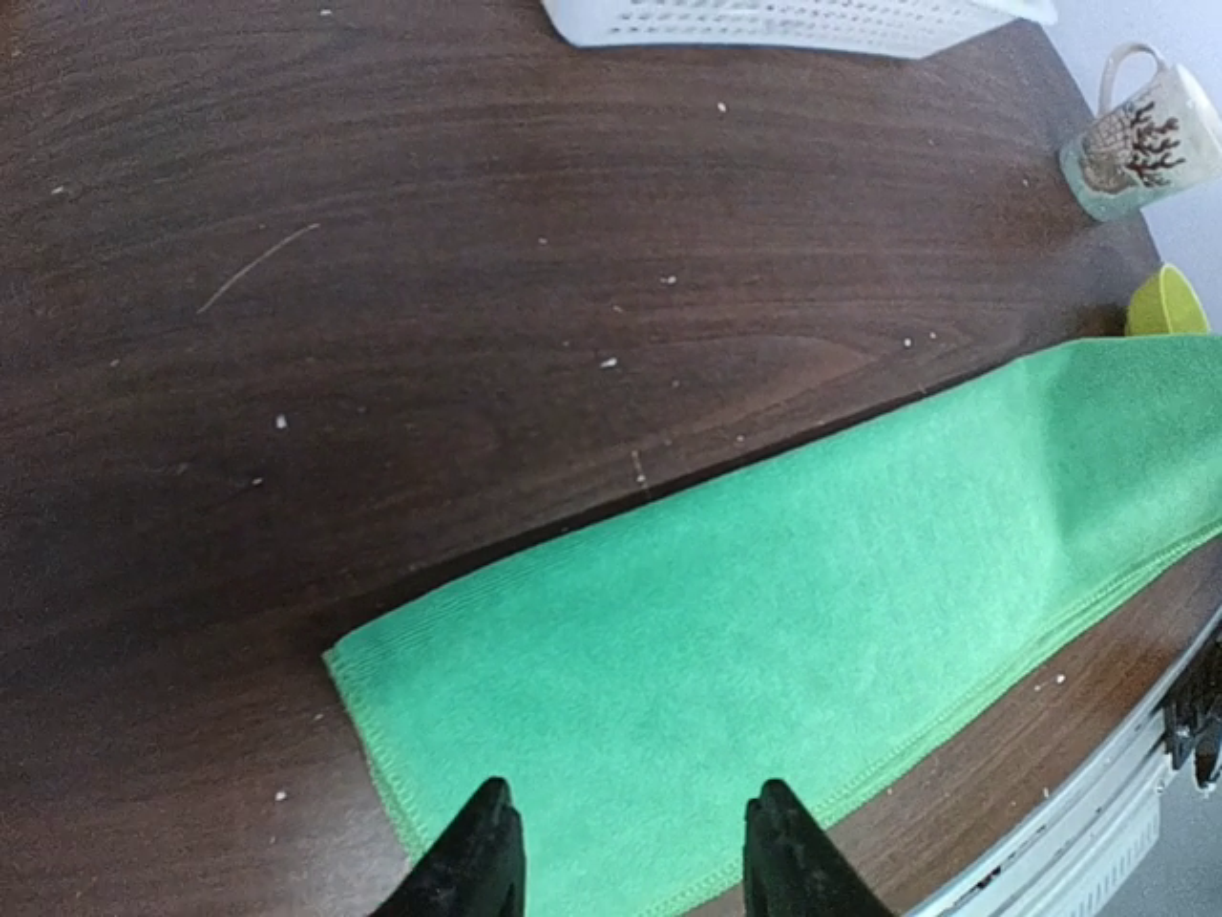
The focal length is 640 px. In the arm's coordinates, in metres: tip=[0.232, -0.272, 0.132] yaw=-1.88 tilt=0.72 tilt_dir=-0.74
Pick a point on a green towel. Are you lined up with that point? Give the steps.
Green towel: at (808, 616)
Spot straight below the gripper: (510, 709)
Offset right in the picture ≈ 0.116 m
Offset up in the picture ≈ 0.032 m
Picture right, in the arm's axes = (cos(yaw), sin(yaw)) = (cos(-1.88), sin(-1.88)) = (-0.304, -0.953)
Picture up, in the arm's axes = (-sin(yaw), cos(yaw)) = (0.953, -0.304)
Move = offset right × picture right + offset up × picture up = 0.116 × (-0.304, -0.953) + 0.032 × (0.953, -0.304) = (-0.005, -0.120) m
Target = tip + move = (0.232, -0.272) + (-0.005, -0.120) = (0.227, -0.392) m
Length of the move = √((-0.005)² + (-0.120)²) = 0.120 m
Lined up (within 0.02 m)? 0.120 ≥ 0.02, so no
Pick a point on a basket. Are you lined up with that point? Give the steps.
Basket: at (871, 27)
Spot straight below the gripper: (510, 709)
Offset right in the picture ≈ 0.169 m
Offset up in the picture ≈ 0.346 m
Picture right, in the arm's axes = (cos(yaw), sin(yaw)) = (cos(-1.88), sin(-1.88)) = (-0.304, -0.953)
Picture up, in the arm's axes = (-sin(yaw), cos(yaw)) = (0.953, -0.304)
Move = offset right × picture right + offset up × picture up = 0.169 × (-0.304, -0.953) + 0.346 × (0.953, -0.304) = (0.278, -0.266) m
Target = tip + move = (0.232, -0.272) + (0.278, -0.266) = (0.510, -0.538) m
Length of the move = √(0.278² + (-0.266)²) = 0.385 m
Lined up (within 0.02 m)? 0.385 ≥ 0.02, so no
